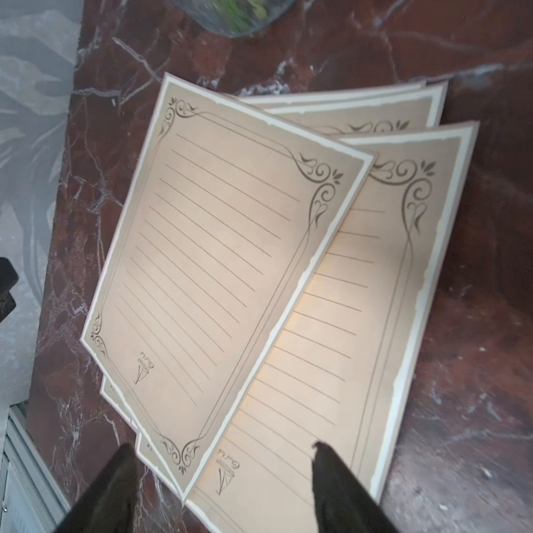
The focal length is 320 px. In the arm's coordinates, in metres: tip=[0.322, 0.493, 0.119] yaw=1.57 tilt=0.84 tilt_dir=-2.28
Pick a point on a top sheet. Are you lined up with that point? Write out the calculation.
Top sheet: pixel (243, 191)
Where the gripper would land, going straight down: (345, 384)
Error right in the picture ≈ -0.066 m
Error up in the picture ≈ 0.108 m
Picture right, in the arm's axes = (cos(yaw), sin(yaw)) = (cos(1.57), sin(1.57)) = (0.001, 1.000)
Picture up, in the arm's axes = (-sin(yaw), cos(yaw)) = (-1.000, 0.001)
Move = error right × picture right + error up × picture up = -0.066 × (0.001, 1.000) + 0.108 × (-1.000, 0.001) = (-0.108, -0.066) m
New position = tip + move = (0.322, 0.493) + (-0.108, -0.066) = (0.214, 0.427) m
Distance to move = √((-0.108)² + (-0.066)²) = 0.127 m
Lined up (within 0.02 m)? 0.127 ≥ 0.02, so no
